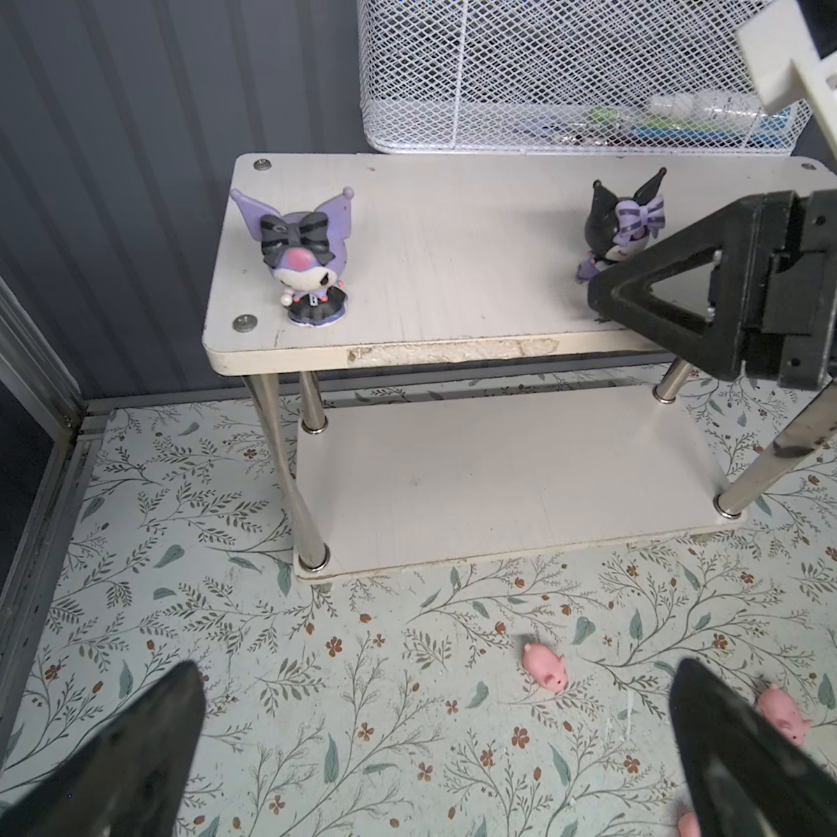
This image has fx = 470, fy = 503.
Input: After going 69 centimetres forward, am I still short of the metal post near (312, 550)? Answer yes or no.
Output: No
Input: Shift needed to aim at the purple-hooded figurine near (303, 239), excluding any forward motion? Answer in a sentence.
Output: For the TCP to aim directly at the purple-hooded figurine near (303, 239), the required in-plane correction is 5.5 centimetres to the left and 6.1 centimetres up.
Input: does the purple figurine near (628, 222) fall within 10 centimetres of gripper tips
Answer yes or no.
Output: No
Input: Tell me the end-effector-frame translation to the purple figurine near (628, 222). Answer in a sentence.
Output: Go 10.4 centimetres to the right, 6.3 centimetres up and 20.2 centimetres forward.
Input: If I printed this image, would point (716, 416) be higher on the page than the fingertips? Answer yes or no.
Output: Yes.
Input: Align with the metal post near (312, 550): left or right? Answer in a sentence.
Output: To bring the tool in line with the metal post near (312, 550), nudge it left.
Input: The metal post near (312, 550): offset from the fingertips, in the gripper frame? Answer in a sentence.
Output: Move 11.0 centimetres to the left, 20.8 centimetres down and 27.6 centimetres forward.
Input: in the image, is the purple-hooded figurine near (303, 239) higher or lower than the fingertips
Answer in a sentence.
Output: The purple-hooded figurine near (303, 239) is higher in the image.
